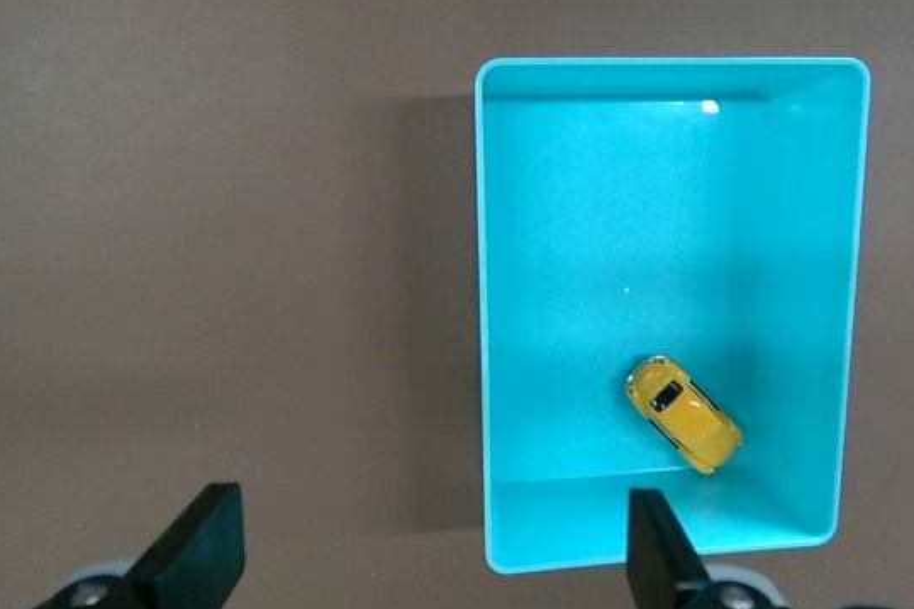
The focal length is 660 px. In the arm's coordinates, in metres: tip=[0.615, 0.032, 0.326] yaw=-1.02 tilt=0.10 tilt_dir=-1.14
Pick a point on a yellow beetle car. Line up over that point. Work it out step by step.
Yellow beetle car: pixel (662, 389)
Going straight down, the gripper lands at: (422, 290)
Error right in the picture ≈ 0.176 m
Error up in the picture ≈ -0.077 m
Picture right, in the arm's axes = (cos(yaw), sin(yaw)) = (cos(-1.02), sin(-1.02)) = (0.523, -0.852)
Picture up, in the arm's axes = (-sin(yaw), cos(yaw)) = (0.852, 0.523)
Move = error right × picture right + error up × picture up = 0.176 × (0.523, -0.852) + (-0.077) × (0.852, 0.523) = (0.026, -0.190) m
Target = tip + move = (0.615, 0.032) + (0.026, -0.190) = (0.641, -0.158) m
Length of the move = √(0.026² + (-0.190)²) = 0.192 m
Lined up already (within 0.02 m)? 0.192 ≥ 0.02, so no
